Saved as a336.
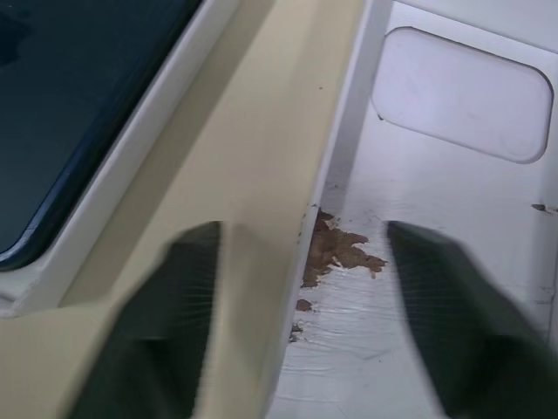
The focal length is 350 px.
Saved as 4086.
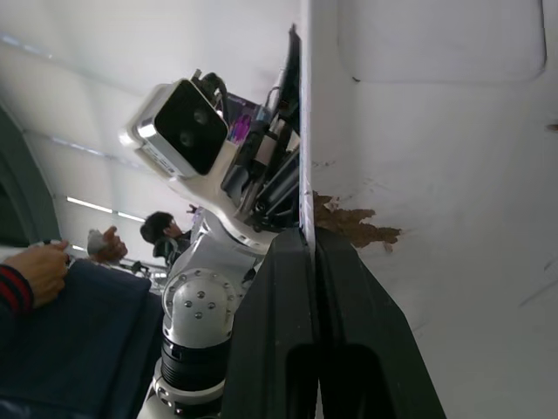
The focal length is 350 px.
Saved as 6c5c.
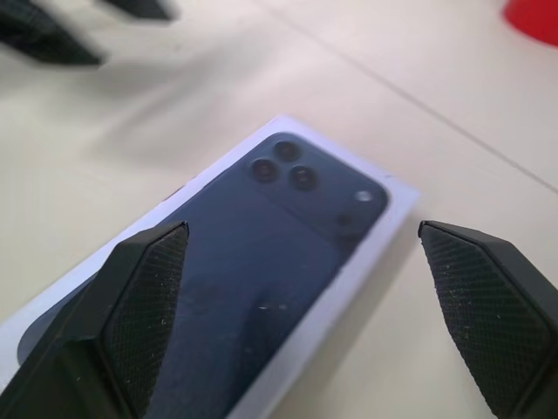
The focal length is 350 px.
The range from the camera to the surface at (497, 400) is 0.068m.
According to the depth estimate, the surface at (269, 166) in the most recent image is 0.187m from the camera.
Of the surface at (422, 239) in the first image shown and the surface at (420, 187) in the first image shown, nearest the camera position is the surface at (422, 239) in the first image shown.
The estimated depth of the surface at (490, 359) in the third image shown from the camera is 0.070m.
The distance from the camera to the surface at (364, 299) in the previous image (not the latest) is 0.066m.
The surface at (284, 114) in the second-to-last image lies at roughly 0.186m from the camera.
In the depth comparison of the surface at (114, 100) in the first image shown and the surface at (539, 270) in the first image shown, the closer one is the surface at (114, 100) in the first image shown.
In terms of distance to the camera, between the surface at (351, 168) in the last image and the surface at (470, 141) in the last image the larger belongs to the surface at (470, 141) in the last image.
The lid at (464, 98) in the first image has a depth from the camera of 0.143m.
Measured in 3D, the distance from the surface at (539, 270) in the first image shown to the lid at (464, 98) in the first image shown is 0.074m.
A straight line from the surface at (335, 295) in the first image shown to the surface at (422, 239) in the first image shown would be 0.044m long.
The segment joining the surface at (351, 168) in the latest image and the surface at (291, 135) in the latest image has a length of 0.041m.
